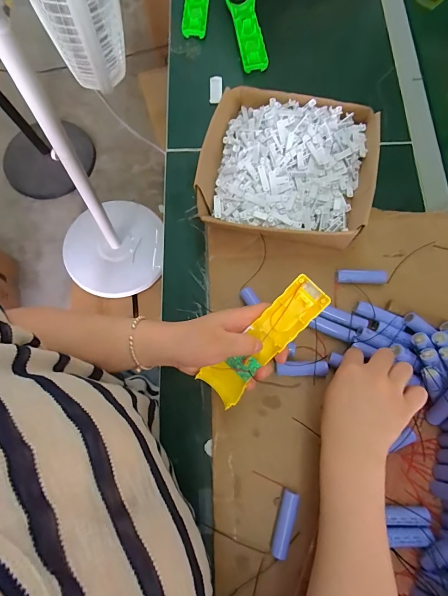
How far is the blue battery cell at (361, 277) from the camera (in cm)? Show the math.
Endpoints: (335, 276), (388, 277)
Physical size ≈ 7.4 cm
Size in pixels = √((388 - 335)² + (277 - 276)²) = 53 px
Focal length ≈ 330 px
Distance from the camera = focal length × physical size / size in pixels = 330 × 7.4 / 53 = 46.1 cm
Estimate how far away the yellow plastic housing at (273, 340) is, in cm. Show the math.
Endpoints: (214, 390), (320, 289)
Physical size ≈ 15.8 cm
Size in pixels = √((320 - 214)² + (390 - 289)²) = 146 px
Distance from the camera = focal length × physical size / size in pixels = 330 × 15.8 / 146 = 35.7 cm
